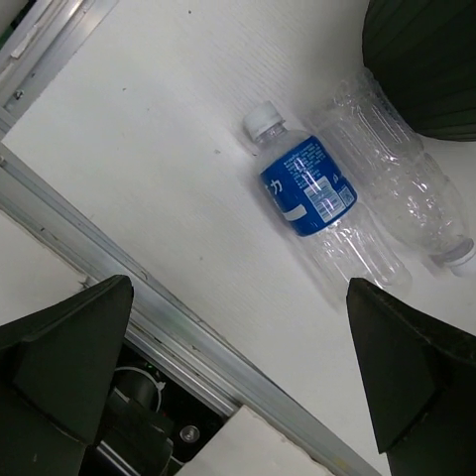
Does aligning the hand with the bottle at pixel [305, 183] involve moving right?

Yes.

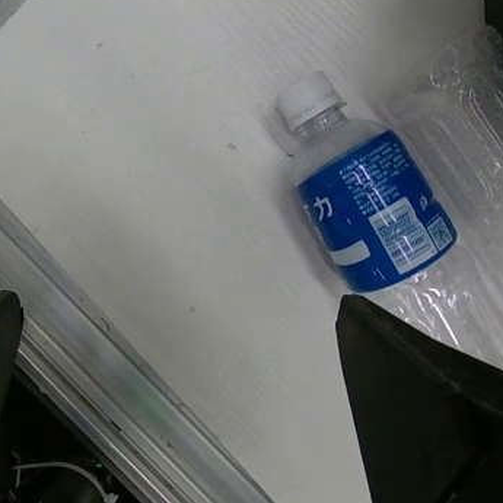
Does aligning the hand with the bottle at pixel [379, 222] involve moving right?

Yes.

